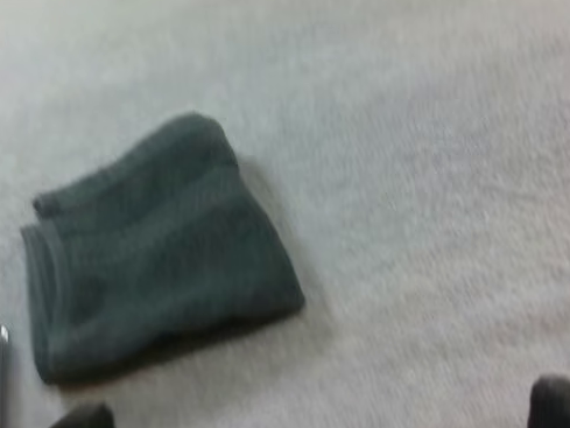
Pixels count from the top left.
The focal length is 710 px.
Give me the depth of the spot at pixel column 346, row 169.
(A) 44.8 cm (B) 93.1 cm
A
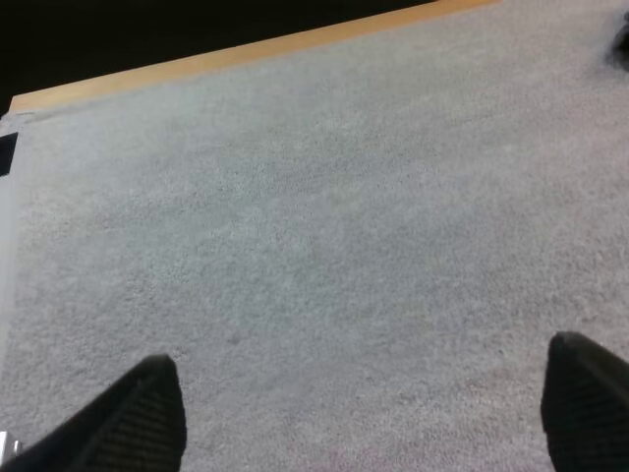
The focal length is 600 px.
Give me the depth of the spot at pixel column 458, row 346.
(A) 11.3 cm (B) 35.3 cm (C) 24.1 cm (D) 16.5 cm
B
